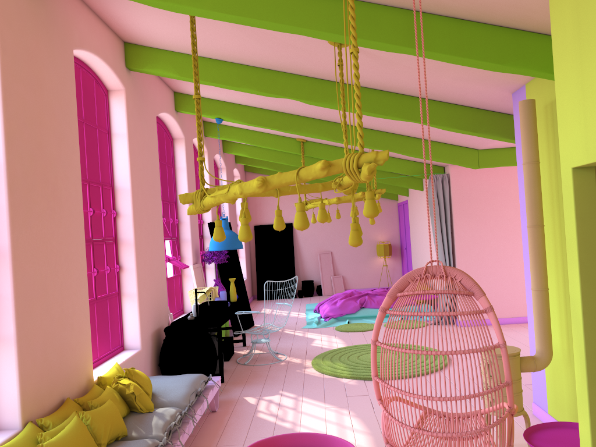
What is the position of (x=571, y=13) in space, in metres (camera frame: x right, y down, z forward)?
(1.36, -1.08, 2.57)

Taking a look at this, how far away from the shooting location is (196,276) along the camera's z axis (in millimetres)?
8246

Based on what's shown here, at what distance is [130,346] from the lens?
570 cm

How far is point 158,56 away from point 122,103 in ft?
2.18

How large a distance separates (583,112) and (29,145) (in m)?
3.51

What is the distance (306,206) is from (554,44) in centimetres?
698

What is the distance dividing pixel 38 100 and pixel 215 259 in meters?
4.82

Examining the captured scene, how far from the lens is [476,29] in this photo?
3.62 metres

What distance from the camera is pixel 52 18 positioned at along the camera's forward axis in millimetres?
4147

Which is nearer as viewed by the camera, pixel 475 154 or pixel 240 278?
pixel 475 154

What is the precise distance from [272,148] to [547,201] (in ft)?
20.3

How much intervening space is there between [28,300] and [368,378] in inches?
163

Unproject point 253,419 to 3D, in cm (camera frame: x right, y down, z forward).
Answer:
(-45, 194, 526)

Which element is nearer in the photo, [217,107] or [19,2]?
[19,2]

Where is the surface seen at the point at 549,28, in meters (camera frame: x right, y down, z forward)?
(1.71, -1.37, 3.52)

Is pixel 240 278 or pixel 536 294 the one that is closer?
pixel 536 294

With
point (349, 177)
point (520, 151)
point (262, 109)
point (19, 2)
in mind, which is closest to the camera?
point (349, 177)

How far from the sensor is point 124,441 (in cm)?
370

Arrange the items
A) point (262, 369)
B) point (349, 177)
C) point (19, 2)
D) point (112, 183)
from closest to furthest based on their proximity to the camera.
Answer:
point (349, 177)
point (19, 2)
point (112, 183)
point (262, 369)

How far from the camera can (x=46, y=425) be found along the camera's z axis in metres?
3.45

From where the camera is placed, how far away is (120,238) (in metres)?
5.71

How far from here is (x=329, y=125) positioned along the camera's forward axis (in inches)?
303

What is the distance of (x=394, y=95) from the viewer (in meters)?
5.66
